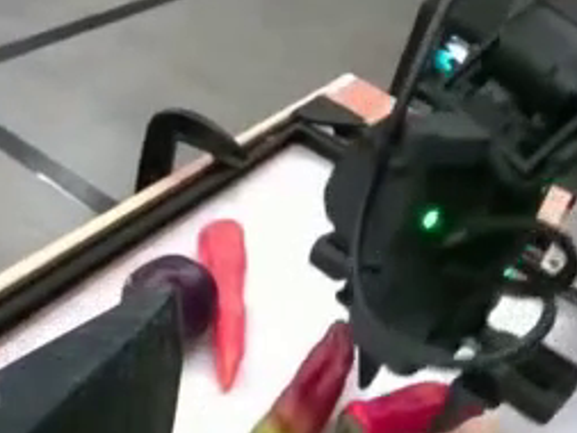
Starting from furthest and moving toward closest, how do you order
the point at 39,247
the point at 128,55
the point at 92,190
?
1. the point at 128,55
2. the point at 92,190
3. the point at 39,247

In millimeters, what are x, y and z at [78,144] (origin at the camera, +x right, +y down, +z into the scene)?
(-582, -202, 2085)

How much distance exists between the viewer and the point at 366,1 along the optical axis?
3.468m

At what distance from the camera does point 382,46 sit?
310.3 centimetres

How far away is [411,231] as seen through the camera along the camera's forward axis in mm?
345

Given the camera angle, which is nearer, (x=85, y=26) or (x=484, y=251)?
(x=484, y=251)

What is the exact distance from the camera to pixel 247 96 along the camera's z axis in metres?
2.514

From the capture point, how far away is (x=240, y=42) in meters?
2.822

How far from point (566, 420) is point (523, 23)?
34.4 centimetres

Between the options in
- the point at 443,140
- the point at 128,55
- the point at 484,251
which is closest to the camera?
the point at 443,140

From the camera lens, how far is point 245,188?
0.703m

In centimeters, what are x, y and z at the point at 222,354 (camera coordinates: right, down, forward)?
(-4.6, 9.7, 53.0)

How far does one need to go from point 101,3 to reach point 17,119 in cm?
85.6

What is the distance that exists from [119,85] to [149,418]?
2.385 metres

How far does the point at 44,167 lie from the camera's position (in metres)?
1.983

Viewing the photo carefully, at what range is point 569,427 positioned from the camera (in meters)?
0.572

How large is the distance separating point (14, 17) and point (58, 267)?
2250 mm

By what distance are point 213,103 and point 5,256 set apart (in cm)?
94.8

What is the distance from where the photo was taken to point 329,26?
3.136 metres

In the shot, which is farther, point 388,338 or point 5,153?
point 5,153

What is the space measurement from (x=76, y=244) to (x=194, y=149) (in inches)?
6.77

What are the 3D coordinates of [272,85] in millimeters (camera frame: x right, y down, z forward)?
(-53, -468, 2627)
